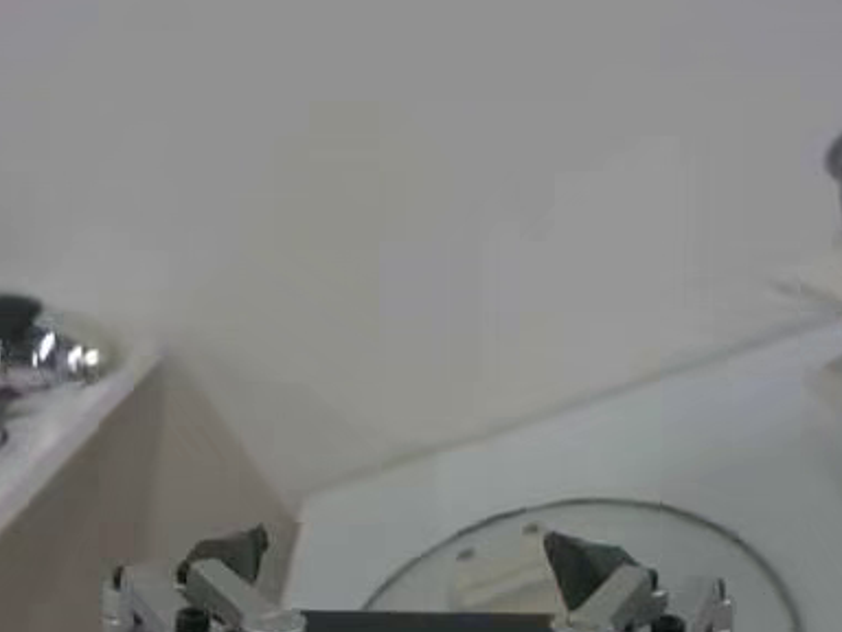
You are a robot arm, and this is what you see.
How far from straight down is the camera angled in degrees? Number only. 73
